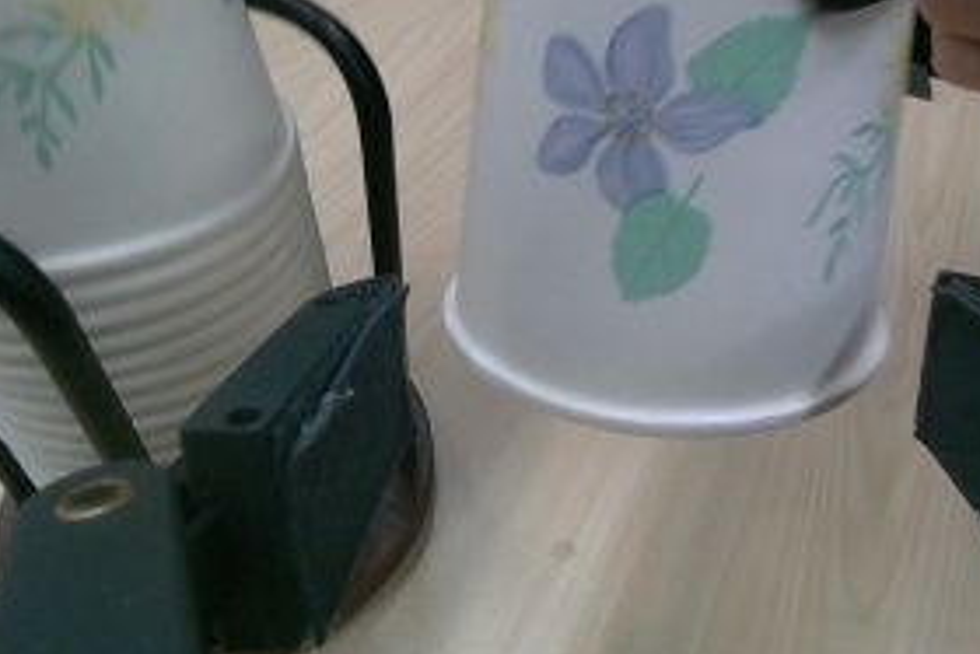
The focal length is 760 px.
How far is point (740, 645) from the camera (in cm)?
19.5
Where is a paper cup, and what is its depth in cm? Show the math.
Position in the image: (666, 288)
Endpoints: (477, 127), (889, 159)
Size in the image = √((889 - 477)² + (159 - 127)²) = 413 px
True size ≈ 5.3 cm
Depth = focal length · true size / size in the image = 760 · 5.3 / 413 = 9.8 cm
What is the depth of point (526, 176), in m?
0.095
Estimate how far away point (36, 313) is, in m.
0.103
